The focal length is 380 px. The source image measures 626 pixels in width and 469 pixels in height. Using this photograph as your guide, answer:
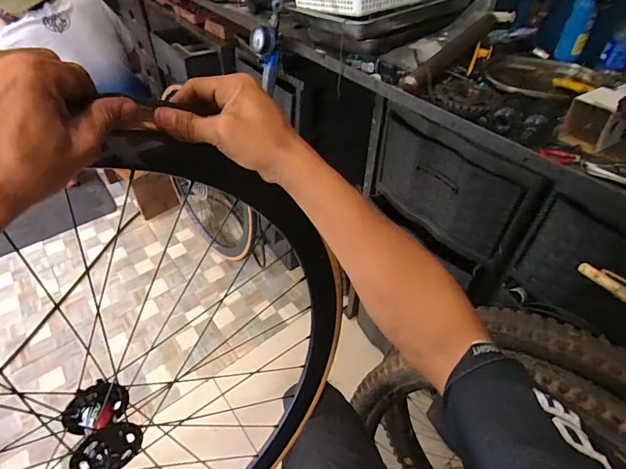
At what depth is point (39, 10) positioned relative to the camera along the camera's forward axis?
1.246m

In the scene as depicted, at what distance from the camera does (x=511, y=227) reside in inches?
26.98

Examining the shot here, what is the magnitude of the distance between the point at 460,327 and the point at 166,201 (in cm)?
160.4

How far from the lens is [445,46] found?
782 millimetres

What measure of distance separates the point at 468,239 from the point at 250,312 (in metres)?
0.855

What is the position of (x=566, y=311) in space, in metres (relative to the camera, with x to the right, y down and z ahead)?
(0.417, 0.126, 0.647)

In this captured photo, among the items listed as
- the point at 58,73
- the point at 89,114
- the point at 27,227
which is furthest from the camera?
the point at 27,227

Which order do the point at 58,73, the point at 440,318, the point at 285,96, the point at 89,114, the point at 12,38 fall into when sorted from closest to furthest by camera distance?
the point at 58,73 < the point at 89,114 < the point at 440,318 < the point at 285,96 < the point at 12,38

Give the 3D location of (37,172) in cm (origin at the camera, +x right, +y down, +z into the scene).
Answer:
(-16.5, -3.7, 22.3)

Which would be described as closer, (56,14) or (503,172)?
(503,172)

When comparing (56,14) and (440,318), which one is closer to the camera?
(440,318)

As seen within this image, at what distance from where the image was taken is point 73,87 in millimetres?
239

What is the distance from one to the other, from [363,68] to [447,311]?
592 millimetres

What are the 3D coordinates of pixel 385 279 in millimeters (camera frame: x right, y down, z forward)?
(67, 40, 356)

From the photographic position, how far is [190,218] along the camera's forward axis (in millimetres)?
1610

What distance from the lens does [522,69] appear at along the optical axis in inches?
30.09

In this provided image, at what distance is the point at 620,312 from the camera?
562 mm

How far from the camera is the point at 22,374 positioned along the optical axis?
1.199 m

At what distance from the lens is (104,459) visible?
375 millimetres

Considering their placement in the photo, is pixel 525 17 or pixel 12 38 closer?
pixel 525 17

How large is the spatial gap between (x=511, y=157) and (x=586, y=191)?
0.111 metres

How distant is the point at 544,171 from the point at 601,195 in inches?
3.16

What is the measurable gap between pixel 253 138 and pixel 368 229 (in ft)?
0.430
